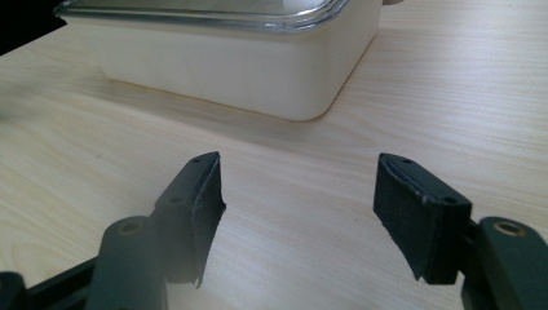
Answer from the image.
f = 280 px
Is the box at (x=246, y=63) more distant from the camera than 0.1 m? Yes
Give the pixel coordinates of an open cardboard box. No open cardboard box in view, so I can't say.
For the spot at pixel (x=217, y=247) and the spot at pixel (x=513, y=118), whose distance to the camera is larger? The spot at pixel (x=513, y=118)
